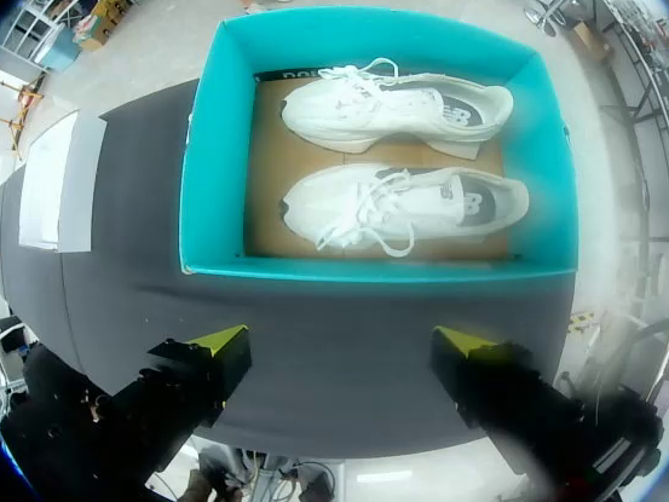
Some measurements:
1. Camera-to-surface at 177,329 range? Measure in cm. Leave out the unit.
36.4
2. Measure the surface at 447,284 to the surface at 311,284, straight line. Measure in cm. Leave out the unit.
19.5
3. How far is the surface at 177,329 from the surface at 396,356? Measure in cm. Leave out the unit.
36.2
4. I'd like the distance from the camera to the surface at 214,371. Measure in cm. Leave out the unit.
7.6
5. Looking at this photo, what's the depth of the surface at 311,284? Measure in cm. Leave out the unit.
35.1
